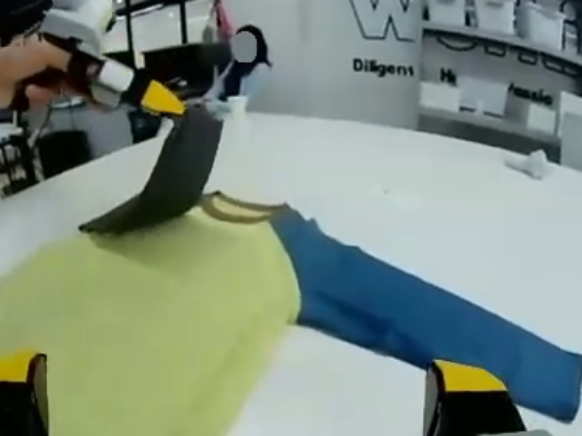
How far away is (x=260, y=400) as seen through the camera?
0.712ft

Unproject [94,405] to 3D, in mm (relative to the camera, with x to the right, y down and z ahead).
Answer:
(-142, 147, 188)

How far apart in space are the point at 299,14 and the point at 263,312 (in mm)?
2677

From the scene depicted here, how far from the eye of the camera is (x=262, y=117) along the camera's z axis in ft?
3.818

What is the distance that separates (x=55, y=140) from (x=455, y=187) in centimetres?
285.6

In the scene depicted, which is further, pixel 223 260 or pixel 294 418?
pixel 223 260

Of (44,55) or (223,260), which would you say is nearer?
(44,55)

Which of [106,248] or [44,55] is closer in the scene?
[44,55]

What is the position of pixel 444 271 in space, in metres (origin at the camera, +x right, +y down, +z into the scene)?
(0.186, 0.063, 0.363)

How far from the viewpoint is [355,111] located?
267.9 centimetres

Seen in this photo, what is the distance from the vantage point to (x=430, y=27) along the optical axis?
1.649 m

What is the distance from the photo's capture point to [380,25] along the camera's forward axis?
7.493 feet

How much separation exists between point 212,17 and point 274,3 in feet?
1.801

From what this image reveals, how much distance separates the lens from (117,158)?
75.0 cm

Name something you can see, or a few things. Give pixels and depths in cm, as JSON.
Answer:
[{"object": "blue sleeve", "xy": [422, 321], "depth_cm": 28.7}, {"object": "shirt", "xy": [165, 337], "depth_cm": 26.3}, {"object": "dark grey sleeve", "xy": [173, 173], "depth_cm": 33.2}]

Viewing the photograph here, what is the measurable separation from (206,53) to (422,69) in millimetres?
1792

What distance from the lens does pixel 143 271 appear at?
344 millimetres

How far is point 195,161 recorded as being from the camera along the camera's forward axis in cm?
34.5
